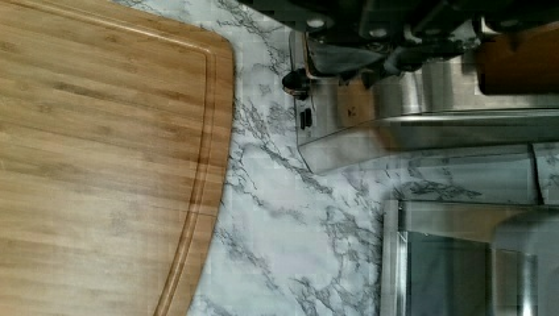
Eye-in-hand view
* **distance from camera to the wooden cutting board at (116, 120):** 35.1 cm
